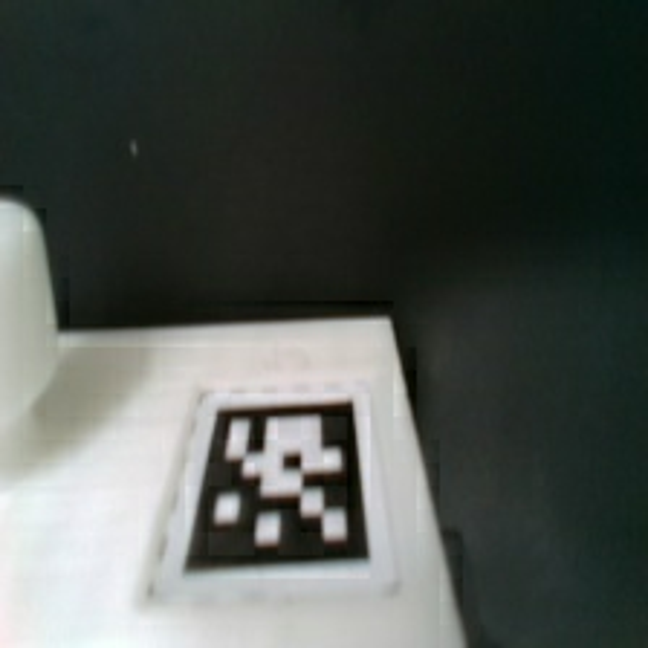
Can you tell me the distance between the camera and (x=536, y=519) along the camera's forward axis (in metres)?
0.101

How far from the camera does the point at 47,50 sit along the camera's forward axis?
75 mm

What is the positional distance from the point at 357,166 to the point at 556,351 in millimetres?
46

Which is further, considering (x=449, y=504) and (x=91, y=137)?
(x=449, y=504)

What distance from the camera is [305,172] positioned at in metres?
0.081

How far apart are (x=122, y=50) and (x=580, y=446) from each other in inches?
3.88

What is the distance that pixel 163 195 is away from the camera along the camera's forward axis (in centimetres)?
8.1

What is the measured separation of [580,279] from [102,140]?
0.292ft

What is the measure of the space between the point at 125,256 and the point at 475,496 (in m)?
0.076

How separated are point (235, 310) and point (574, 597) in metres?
0.086

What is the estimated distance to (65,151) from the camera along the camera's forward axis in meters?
0.078

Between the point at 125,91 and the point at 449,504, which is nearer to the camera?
the point at 125,91

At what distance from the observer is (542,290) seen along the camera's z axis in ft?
0.292

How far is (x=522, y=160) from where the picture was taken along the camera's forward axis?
8.3 centimetres

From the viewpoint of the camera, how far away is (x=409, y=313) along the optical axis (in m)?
0.088

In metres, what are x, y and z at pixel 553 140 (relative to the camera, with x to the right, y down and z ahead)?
(0.041, -0.018, 0.083)

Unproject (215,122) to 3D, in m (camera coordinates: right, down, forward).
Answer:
(-0.019, -0.019, 0.079)

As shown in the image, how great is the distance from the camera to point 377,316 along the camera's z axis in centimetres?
8.8

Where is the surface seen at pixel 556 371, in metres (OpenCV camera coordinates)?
(0.046, 0.006, 0.093)
